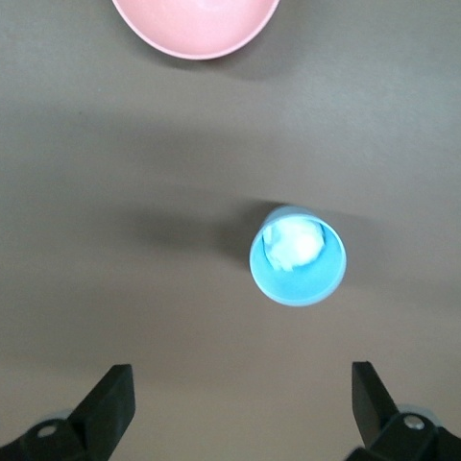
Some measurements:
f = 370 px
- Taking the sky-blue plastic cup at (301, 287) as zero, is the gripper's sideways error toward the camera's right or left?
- Left
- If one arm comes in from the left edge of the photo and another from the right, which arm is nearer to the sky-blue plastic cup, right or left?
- Right
